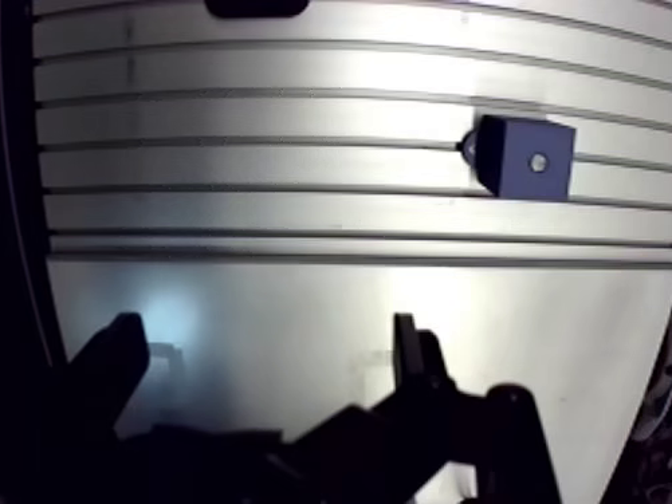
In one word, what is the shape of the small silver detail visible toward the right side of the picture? Round
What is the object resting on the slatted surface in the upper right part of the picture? It is a blue cube-shaped block.
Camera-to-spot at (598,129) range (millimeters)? The estimated depth of the spot at (598,129) from the camera is 513 millimetres.
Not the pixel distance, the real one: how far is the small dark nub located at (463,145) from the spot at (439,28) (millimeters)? The actual distance between the small dark nub located at (463,145) and the spot at (439,28) is close to 125 millimetres.
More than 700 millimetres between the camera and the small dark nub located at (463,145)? No
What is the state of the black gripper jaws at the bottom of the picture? The gripper jaws are open.
